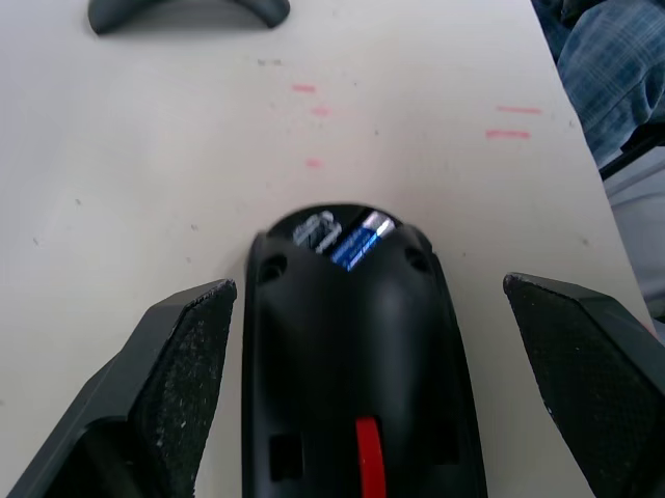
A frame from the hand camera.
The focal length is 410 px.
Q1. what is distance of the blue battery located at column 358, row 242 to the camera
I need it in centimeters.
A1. Looking through the camera, the blue battery located at column 358, row 242 is about 12.4 cm away.

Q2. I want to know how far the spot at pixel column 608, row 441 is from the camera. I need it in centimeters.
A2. The camera sees the spot at pixel column 608, row 441 at a depth of 6.6 cm.

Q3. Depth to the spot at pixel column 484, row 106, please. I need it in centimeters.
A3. Seen from the camera, the spot at pixel column 484, row 106 lies at a depth of 19.7 cm.

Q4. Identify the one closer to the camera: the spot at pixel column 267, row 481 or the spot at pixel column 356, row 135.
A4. Of the spot at pixel column 267, row 481 and the spot at pixel column 356, row 135, nearest the camera position is the spot at pixel column 267, row 481.

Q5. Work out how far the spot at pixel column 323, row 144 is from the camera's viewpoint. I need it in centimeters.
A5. The depth at the spot at pixel column 323, row 144 is 17.7 cm.

